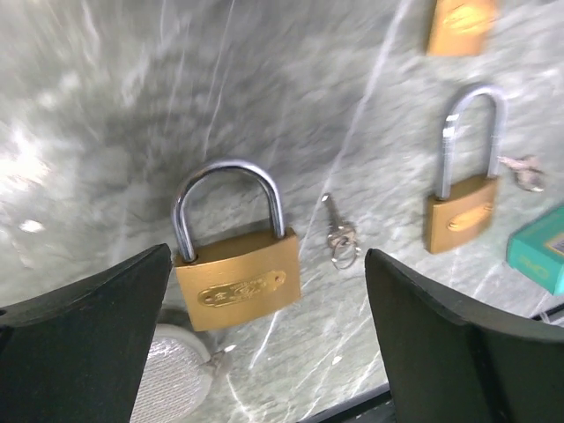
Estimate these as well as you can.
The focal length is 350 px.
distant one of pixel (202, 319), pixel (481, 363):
pixel (202, 319)
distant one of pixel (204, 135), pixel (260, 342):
pixel (260, 342)
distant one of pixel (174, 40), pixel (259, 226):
pixel (259, 226)
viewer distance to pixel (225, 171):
171 mm
